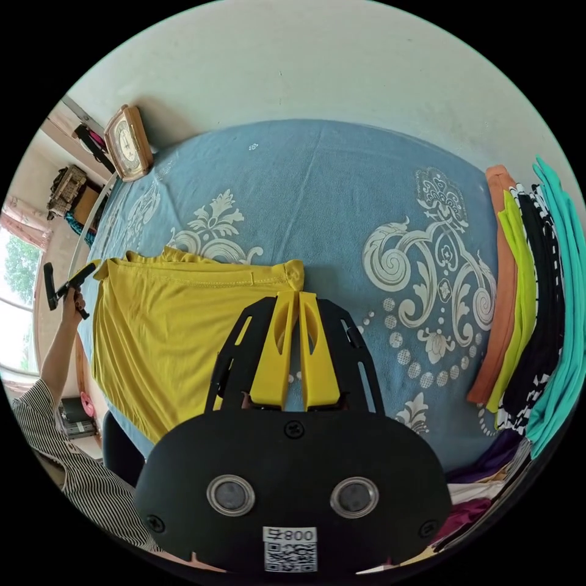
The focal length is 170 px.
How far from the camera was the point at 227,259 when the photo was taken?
26.1cm

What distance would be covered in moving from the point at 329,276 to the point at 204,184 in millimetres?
360

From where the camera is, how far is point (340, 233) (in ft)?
0.75

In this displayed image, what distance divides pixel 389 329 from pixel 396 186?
0.760ft

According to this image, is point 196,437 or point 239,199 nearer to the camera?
point 196,437

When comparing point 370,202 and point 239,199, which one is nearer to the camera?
point 370,202

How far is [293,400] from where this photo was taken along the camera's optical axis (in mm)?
202

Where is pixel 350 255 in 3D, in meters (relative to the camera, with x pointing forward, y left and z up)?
(0.221, -0.074, 0.057)

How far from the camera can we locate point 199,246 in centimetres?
28.0

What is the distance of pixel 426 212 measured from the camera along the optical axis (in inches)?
8.09

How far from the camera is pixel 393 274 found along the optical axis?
0.20 metres

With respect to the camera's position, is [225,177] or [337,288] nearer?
[337,288]

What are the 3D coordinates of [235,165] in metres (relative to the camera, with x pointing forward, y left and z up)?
(0.300, 0.133, 0.293)

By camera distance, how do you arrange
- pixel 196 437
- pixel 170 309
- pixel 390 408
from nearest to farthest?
pixel 196 437
pixel 390 408
pixel 170 309

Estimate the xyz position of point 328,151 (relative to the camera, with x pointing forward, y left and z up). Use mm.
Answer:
(255, -62, 280)

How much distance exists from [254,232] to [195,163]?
35.9cm

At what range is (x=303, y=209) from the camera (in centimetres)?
24.7

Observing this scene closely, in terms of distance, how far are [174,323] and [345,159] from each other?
42.6 cm

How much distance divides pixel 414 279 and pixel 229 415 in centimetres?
24.4

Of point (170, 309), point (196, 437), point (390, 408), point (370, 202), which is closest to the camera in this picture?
point (196, 437)

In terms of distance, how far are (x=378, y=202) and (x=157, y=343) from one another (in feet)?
1.50

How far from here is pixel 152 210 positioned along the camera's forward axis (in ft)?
1.17

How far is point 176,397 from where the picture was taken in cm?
22.9
